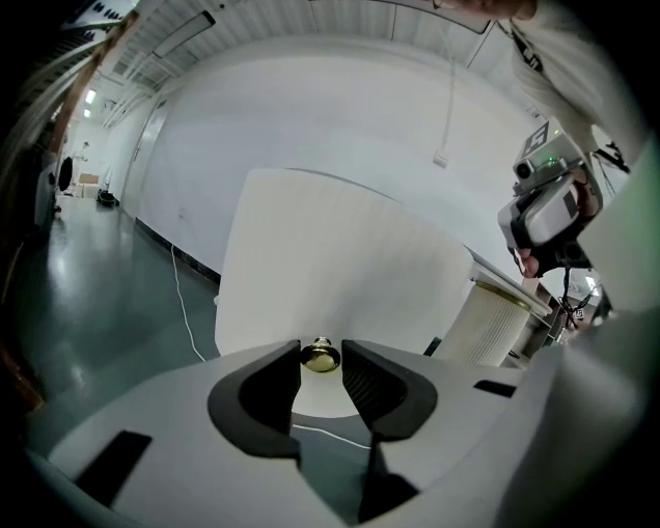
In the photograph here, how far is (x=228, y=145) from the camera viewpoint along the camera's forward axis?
898 mm

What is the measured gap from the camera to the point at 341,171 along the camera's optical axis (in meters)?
0.822

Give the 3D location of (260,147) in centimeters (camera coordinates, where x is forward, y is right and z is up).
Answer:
(86.8, -46.4, 79.0)

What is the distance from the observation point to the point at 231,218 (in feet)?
3.153

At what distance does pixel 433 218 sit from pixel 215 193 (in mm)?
1479

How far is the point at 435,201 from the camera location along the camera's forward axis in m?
0.771

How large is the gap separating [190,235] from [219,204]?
0.419 meters

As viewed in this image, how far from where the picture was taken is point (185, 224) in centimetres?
104.1

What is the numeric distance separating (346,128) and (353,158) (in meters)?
0.223

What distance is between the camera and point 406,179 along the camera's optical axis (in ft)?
2.557

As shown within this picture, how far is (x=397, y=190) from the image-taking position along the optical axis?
2.607 ft

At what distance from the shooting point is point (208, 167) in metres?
0.946

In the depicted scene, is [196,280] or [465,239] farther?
[196,280]

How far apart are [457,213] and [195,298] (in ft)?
5.557

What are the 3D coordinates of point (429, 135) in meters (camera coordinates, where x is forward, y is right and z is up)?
(0.716, 0.617, 0.794)

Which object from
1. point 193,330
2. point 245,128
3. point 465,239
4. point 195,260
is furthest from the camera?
point 195,260

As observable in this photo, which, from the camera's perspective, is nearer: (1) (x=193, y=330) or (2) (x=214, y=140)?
(1) (x=193, y=330)
